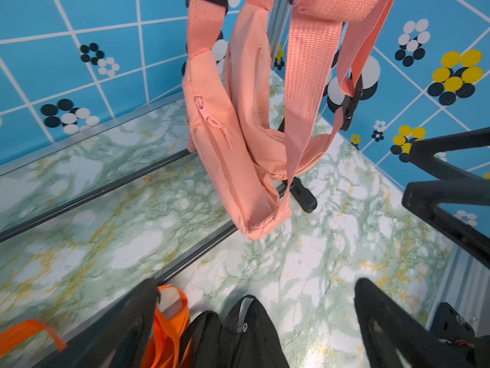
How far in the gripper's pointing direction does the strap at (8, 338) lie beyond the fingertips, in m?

0.086 metres

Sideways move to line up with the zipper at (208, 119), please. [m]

0.066 metres to the left

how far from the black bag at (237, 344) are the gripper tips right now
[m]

0.293 metres

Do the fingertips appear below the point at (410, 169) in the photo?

yes

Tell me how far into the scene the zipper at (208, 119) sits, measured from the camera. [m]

0.314 metres

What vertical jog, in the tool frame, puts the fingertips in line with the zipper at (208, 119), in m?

0.015 metres up

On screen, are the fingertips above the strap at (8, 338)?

yes

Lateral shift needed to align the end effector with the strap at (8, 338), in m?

0.316 metres to the left

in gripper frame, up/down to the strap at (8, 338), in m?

0.211 metres down

